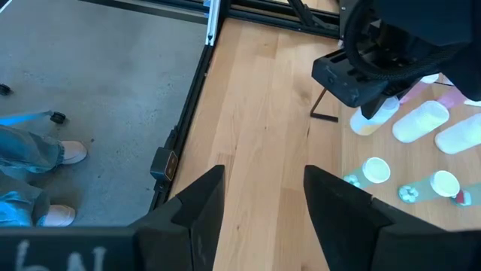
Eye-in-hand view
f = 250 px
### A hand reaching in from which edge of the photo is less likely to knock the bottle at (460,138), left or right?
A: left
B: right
A

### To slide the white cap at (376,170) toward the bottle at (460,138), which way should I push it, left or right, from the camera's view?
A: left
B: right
B

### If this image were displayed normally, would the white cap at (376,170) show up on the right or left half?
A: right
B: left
A

